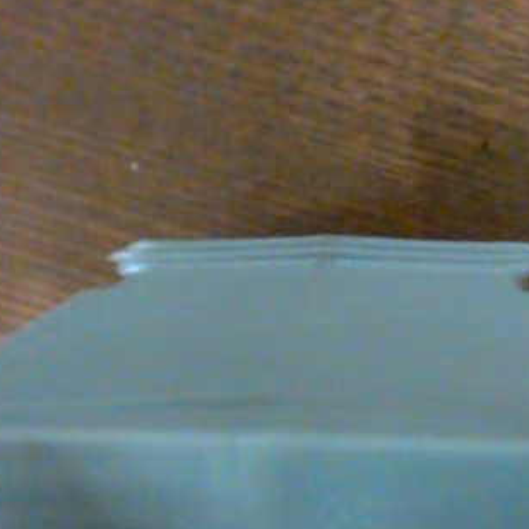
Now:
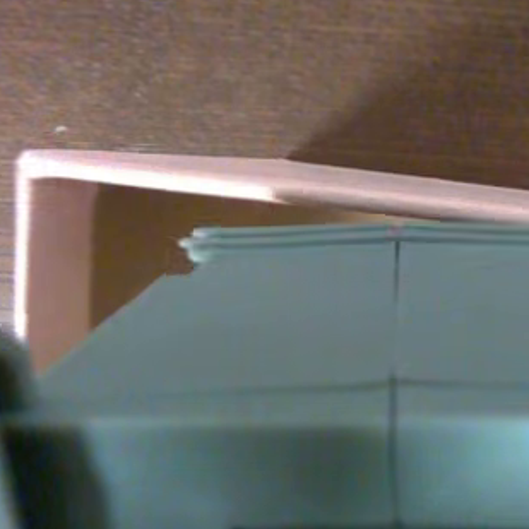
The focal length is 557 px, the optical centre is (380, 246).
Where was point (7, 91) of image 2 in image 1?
out of view
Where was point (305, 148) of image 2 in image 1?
out of view
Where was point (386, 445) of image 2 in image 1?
moved
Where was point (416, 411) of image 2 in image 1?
moved
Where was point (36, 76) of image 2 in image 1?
out of view
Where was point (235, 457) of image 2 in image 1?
moved
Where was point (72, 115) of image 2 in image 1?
out of view
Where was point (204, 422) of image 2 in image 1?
moved
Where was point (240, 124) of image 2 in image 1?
out of view
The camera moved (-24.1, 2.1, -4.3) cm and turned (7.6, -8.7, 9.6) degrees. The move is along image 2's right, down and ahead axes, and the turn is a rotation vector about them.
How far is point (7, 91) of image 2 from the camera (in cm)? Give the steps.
Same point in image 1: out of view, so can't triangulate
Depth by eye: about 18.4 cm
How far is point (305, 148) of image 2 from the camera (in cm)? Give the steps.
Same point in image 1: out of view, so can't triangulate
Depth by eye: about 17.1 cm
